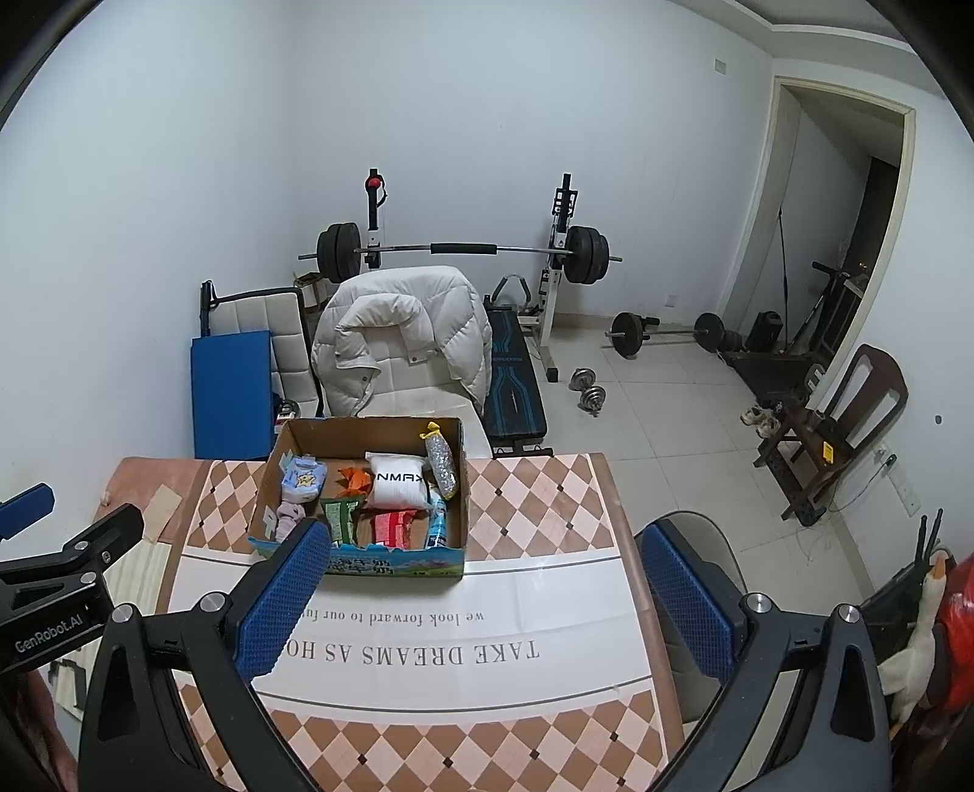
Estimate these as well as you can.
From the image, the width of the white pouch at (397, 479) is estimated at 8.6 cm.
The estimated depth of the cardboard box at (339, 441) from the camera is 65.2 cm.
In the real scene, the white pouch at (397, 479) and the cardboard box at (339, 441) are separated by 14.6 cm, point to point.
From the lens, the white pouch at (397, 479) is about 59.6 cm away.
